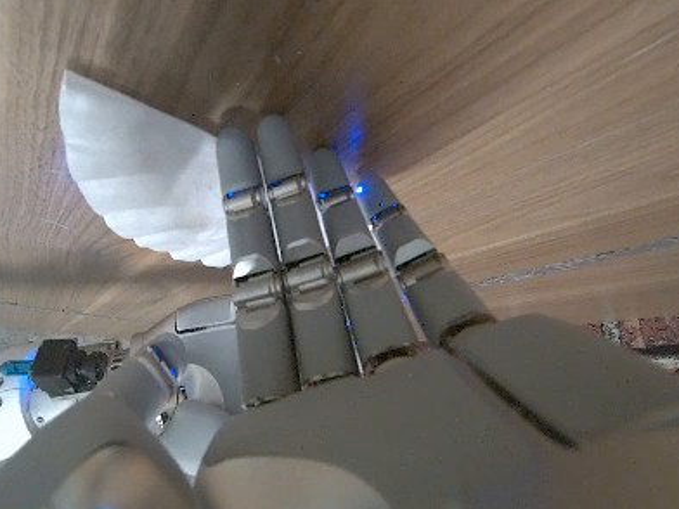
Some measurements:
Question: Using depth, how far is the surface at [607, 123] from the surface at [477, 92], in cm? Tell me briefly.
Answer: Around 4.9 centimetres, point to point.

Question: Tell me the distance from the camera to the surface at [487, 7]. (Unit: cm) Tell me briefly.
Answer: 10.4 centimetres.

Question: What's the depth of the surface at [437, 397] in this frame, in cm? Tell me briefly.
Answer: About 6.6 centimetres.

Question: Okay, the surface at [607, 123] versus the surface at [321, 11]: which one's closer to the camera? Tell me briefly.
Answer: Closer: the surface at [321, 11]

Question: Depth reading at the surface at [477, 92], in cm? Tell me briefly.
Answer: It's roughly 13.0 centimetres from the lens.

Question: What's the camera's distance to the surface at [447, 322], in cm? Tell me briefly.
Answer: Its depth is about 9.1 centimetres.

